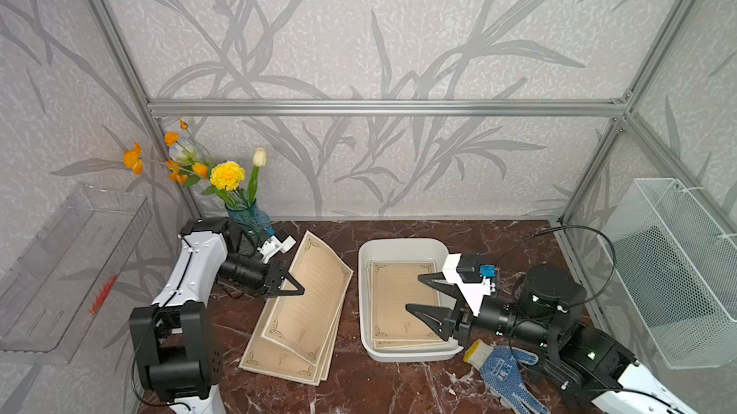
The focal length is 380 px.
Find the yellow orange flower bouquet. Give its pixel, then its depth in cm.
(187, 160), 101.4 cm
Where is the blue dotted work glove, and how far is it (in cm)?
(502, 368), 91.1 cm
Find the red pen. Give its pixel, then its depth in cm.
(106, 287), 68.4 cm
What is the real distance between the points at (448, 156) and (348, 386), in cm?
68.2
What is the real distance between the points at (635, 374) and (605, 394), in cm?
4.5
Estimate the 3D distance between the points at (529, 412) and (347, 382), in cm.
41.2
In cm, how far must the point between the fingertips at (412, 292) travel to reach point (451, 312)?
8.6
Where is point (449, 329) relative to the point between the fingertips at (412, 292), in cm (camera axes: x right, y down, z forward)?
4.5, 4.6, -6.0
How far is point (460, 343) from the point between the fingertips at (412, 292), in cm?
10.5
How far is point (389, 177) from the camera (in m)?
1.16
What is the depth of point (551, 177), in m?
1.16
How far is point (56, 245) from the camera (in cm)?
70.7
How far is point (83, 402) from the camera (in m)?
0.78
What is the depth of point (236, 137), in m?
1.05
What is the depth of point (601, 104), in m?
0.96
